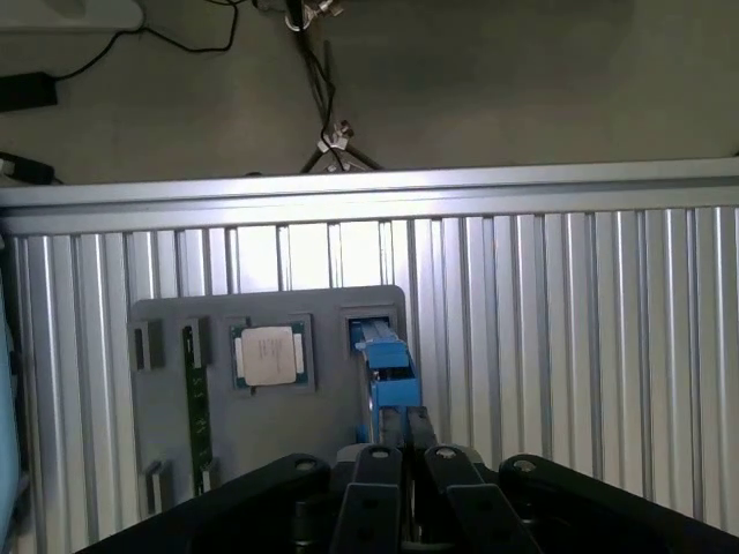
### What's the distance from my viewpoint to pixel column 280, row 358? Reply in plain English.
The distance between the lens and pixel column 280, row 358 is 0.330 m.

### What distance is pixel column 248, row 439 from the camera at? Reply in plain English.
Seen from the camera, pixel column 248, row 439 lies at a depth of 0.347 m.

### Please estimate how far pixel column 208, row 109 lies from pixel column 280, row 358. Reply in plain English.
Pixel column 280, row 358 lies at a distance from pixel column 208, row 109 of about 1.028 m.

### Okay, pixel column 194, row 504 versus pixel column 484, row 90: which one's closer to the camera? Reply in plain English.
Between pixel column 194, row 504 and pixel column 484, row 90, the one closer to the camera is pixel column 194, row 504.

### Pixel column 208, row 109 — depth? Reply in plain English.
The camera's distance to pixel column 208, row 109 comes out to 1.159 m.

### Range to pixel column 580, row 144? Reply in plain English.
The distance from the camera to pixel column 580, row 144 is 1.178 m.

